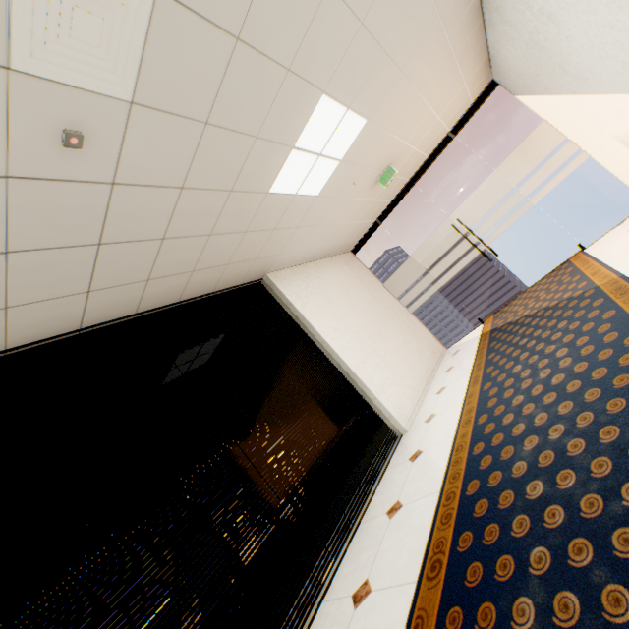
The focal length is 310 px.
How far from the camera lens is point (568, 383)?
2379 millimetres

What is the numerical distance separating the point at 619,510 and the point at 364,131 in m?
3.73

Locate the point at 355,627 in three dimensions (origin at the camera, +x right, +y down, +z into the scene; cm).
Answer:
(25, 195, 196)

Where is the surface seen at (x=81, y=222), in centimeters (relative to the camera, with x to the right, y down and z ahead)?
(-148, -58, 199)

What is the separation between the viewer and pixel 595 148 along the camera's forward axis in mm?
4371

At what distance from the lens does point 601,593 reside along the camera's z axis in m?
1.15

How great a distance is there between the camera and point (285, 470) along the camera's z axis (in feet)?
10.2

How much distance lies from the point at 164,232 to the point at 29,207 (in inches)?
36.4

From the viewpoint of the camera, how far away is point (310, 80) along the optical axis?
241 centimetres

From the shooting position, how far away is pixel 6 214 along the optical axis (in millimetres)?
1661

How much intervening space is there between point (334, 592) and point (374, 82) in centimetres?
442

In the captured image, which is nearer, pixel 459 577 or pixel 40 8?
pixel 40 8

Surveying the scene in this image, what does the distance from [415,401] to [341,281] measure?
251cm

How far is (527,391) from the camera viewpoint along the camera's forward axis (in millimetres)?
2736

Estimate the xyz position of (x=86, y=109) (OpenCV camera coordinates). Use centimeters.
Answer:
(-112, -101, 155)

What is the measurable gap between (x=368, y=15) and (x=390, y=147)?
7.17 feet

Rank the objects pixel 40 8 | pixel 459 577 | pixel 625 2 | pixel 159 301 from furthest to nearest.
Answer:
pixel 159 301, pixel 625 2, pixel 459 577, pixel 40 8

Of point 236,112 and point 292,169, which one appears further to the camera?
point 292,169

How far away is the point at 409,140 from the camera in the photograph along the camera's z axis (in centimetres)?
464

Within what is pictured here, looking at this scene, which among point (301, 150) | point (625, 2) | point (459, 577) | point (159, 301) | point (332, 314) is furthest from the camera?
point (332, 314)

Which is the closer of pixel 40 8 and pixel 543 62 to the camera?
pixel 40 8

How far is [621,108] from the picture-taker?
2951mm

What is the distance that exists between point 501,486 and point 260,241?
328 centimetres
